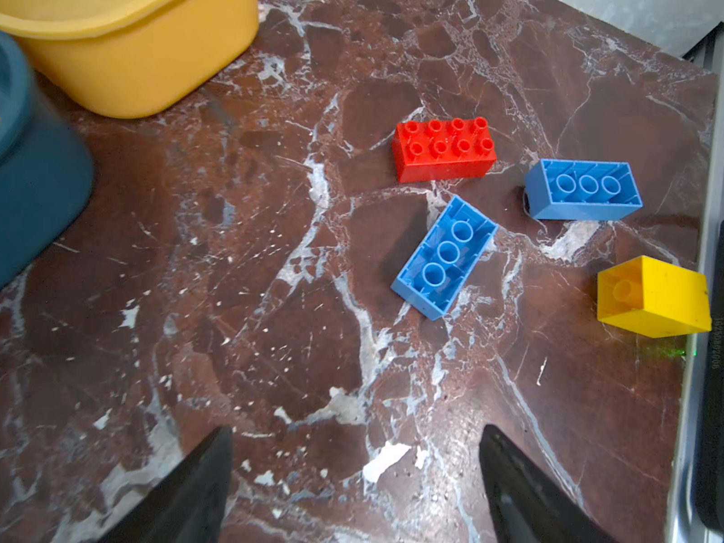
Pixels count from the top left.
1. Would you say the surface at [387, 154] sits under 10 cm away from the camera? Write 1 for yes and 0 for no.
0
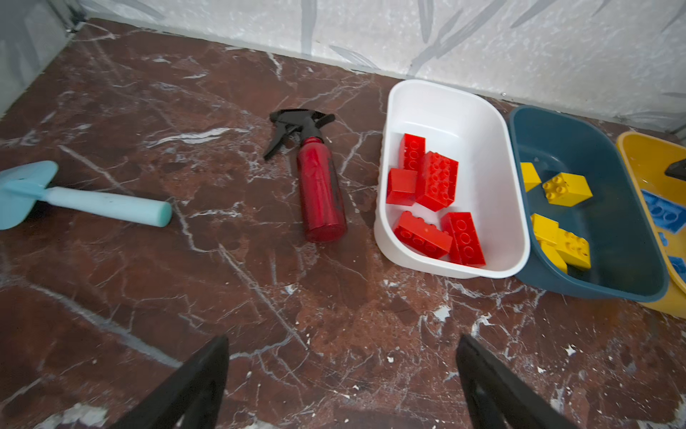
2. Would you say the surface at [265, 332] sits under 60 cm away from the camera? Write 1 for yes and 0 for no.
1
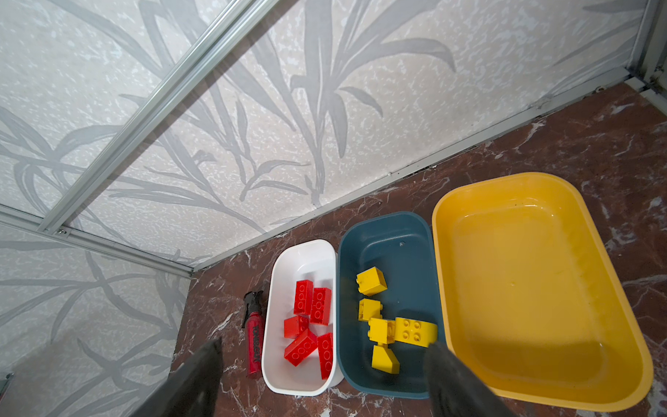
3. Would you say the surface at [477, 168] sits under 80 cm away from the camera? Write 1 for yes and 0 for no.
1
